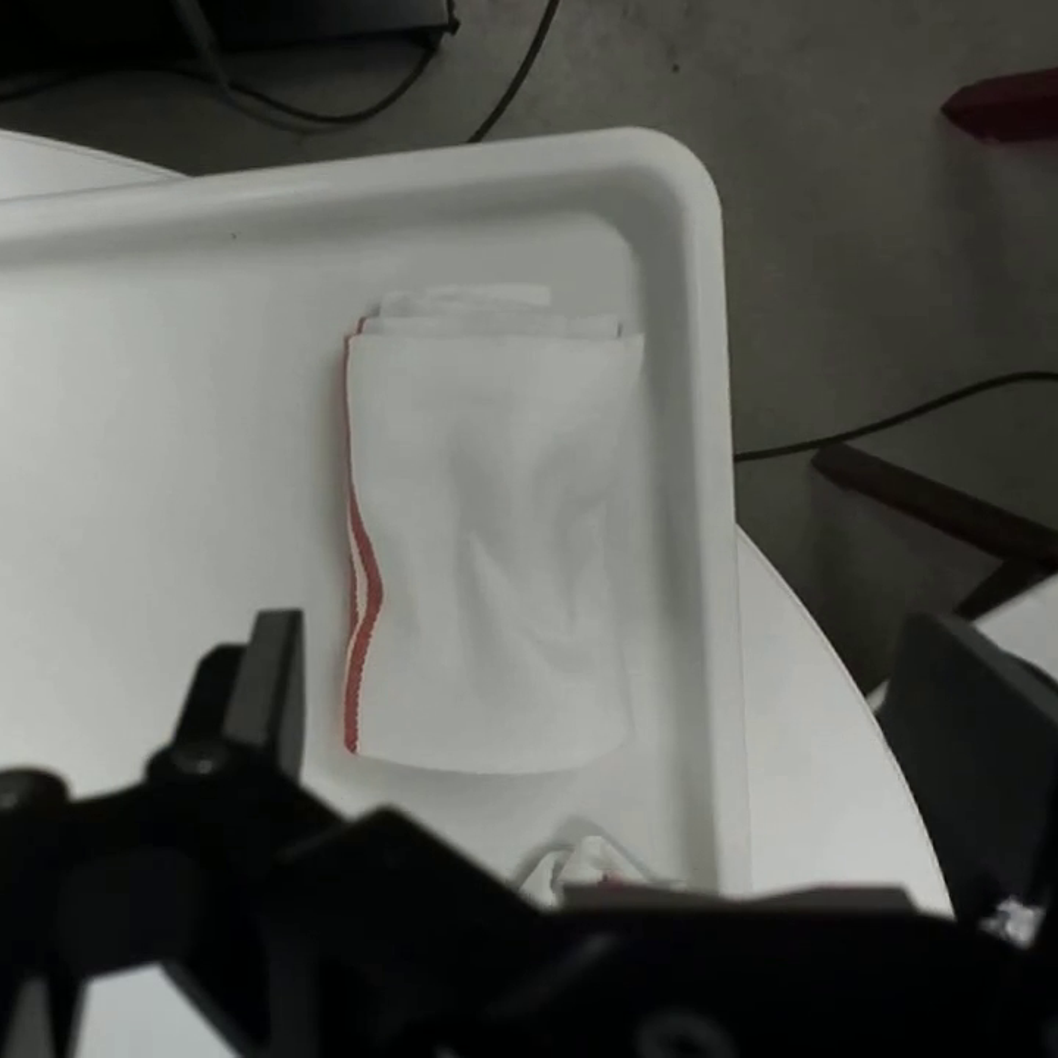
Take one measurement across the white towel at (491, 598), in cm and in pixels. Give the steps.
Actual size ≈ 16.4 cm
Opposite edges: (490, 772), (494, 293)
Size in the image = √((494 - 490)² + (772 - 293)²) = 479 px
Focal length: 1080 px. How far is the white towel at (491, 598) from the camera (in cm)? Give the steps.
Distance from the camera = focal length · actual size / size in the image = 1080 · 16.4 / 479 = 37.0 cm
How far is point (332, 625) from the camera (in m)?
0.391
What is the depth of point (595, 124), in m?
1.196
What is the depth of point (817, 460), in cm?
126.9
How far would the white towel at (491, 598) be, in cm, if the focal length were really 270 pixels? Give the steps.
Distance from the camera = focal length · actual size / size in the image = 270 · 16.4 / 479 = 9.2 cm
